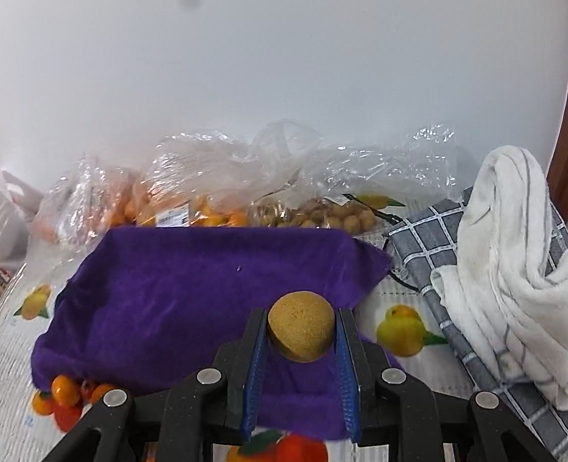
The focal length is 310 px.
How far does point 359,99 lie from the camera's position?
15.65 inches

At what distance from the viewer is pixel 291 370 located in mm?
260

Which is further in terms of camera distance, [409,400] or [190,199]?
[190,199]

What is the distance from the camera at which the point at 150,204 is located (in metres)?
0.418

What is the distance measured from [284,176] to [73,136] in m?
0.416

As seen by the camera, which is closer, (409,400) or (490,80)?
(409,400)

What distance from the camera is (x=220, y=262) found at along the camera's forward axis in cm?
37.7

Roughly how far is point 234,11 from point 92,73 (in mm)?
258

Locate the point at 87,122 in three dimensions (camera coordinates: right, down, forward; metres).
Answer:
(-0.354, -0.193, 0.450)

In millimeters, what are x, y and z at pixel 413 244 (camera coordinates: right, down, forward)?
(144, 15, 327)

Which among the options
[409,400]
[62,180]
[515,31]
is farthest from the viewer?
[62,180]

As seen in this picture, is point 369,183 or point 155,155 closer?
point 369,183

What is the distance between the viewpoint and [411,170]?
30.8 cm

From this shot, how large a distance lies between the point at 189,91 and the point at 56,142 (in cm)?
32.0

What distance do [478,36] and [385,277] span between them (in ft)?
1.192

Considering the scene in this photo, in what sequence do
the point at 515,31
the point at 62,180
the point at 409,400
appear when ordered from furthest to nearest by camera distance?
1. the point at 62,180
2. the point at 515,31
3. the point at 409,400

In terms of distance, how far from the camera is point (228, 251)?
1.246 ft

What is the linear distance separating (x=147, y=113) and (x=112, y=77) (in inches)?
3.58

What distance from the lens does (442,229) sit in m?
0.331

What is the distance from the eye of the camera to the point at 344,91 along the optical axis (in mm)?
392

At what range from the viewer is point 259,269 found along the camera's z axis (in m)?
0.364

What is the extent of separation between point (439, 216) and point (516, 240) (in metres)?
0.121

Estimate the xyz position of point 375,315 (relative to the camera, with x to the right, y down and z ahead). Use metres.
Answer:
(0.094, 0.088, 0.305)
